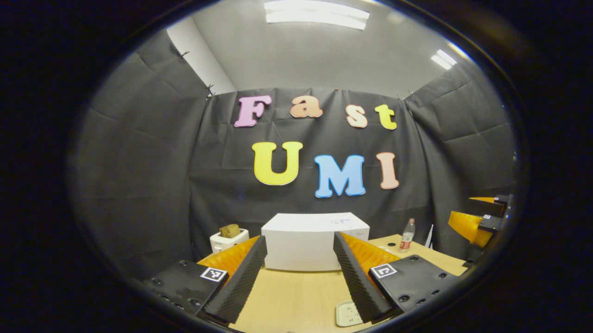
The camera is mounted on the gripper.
* **extra camera distance the spot at pixel x=400, y=122 compared to the plastic bottle at x=407, y=235 (centimetres):** 56.8
* **extra camera distance the spot at pixel x=334, y=85 compared to the spot at pixel x=326, y=231 (centimetres):** 188.9
* **extra camera distance the spot at pixel x=332, y=96 compared to the spot at pixel x=262, y=142 (centimetres):** 16.2
* **distance between the plastic bottle at x=407, y=235 and the spot at pixel x=230, y=98 (centimetres):** 178.4
* **distance camera to the spot at pixel x=321, y=126 (centimetres):** 108.8
* **the spot at pixel x=230, y=98 z distance from camera (centimetres):** 116.5
* **measured distance the spot at pixel x=326, y=231 to the spot at pixel x=334, y=85 (centimetres):** 290.8
* **the spot at pixel x=332, y=96 to the spot at pixel x=321, y=126 straight line (centimetres):** 43.3
